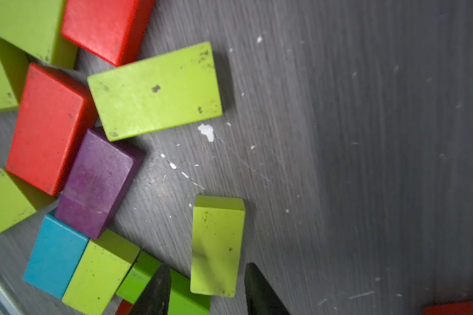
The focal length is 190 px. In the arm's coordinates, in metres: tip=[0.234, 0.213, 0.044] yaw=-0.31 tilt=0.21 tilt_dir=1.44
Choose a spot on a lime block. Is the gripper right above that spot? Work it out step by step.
Lime block: pixel (217, 235)
Spot straight below the gripper: (213, 250)
Gap right in the picture ≈ 0.002 m
Gap up in the picture ≈ 0.010 m
Picture right, in the arm's axes = (cos(yaw), sin(yaw)) = (cos(-0.31), sin(-0.31)) = (0.952, -0.305)
Picture up, in the arm's axes = (-sin(yaw), cos(yaw)) = (0.305, 0.952)
Move = gap right * picture right + gap up * picture up = 0.002 * (0.952, -0.305) + 0.010 * (0.305, 0.952) = (0.005, 0.009) m
Goal = tip + move = (0.234, 0.213) + (0.005, 0.009) = (0.239, 0.222) m
Length of the move = sqrt(0.005^2 + 0.009^2) = 0.010 m
Lined up (within 0.02 m)? 0.010 < 0.02, so yes
